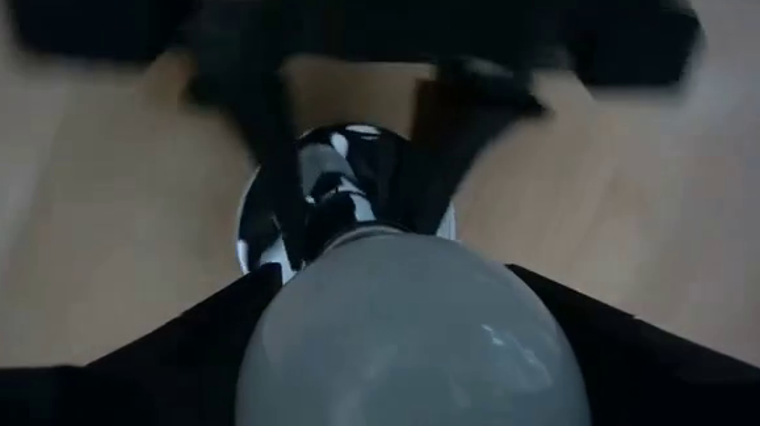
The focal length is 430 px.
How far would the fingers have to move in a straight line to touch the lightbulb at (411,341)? The Euclidean distance from the gripper fingertips to the lightbulb at (411,341) is 0.045 m.
